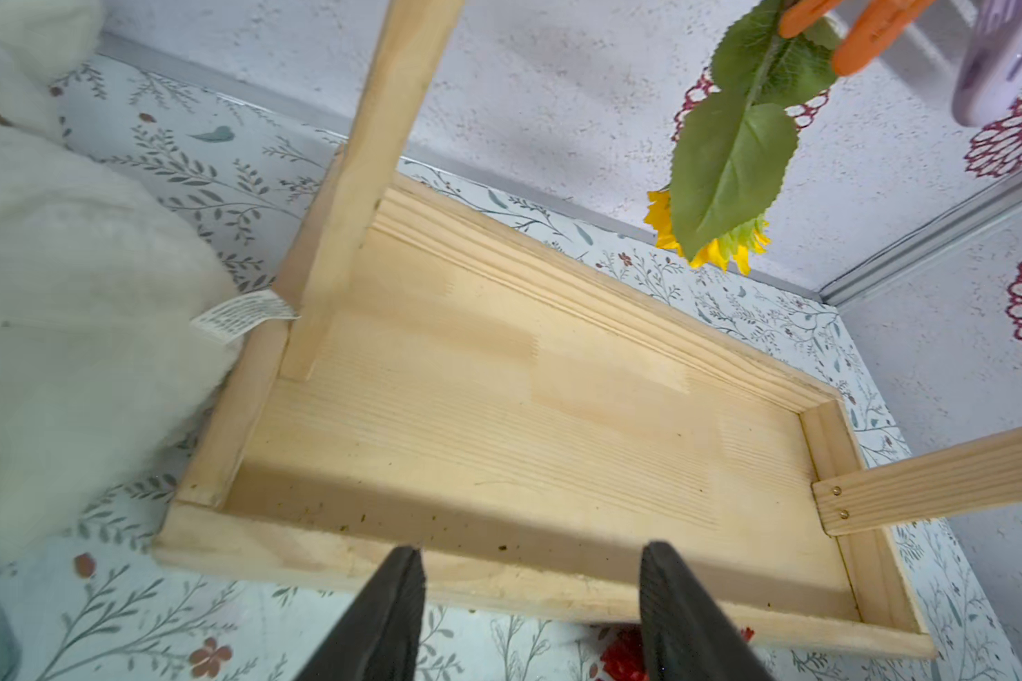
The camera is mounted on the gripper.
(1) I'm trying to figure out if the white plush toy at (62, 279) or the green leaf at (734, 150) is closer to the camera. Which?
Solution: The white plush toy
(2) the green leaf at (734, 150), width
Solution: 5.7 centimeters
